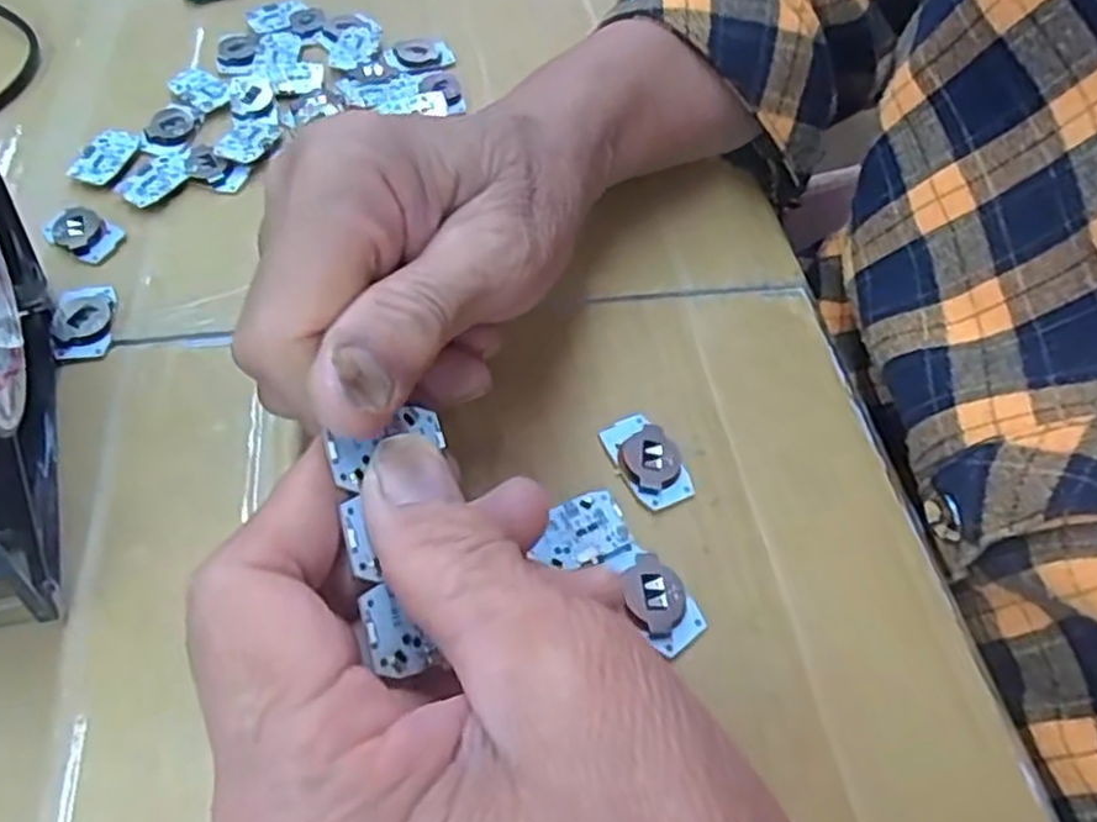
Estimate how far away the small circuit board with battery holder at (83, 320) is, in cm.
26.6
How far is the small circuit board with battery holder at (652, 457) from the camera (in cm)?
23.9
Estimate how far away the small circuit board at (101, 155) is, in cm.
31.1
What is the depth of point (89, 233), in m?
0.289
